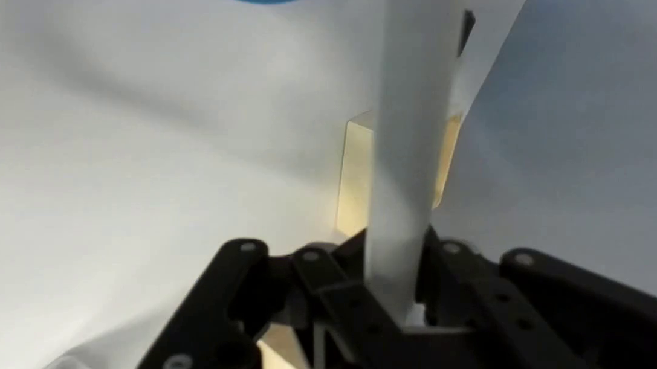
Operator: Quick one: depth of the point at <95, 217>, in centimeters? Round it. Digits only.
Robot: 25
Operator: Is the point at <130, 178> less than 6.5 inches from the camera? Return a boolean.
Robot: false
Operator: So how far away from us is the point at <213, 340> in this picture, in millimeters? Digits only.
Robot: 90
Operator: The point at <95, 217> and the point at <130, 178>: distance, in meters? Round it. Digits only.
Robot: 0.03
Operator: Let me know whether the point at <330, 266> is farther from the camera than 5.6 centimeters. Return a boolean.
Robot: true
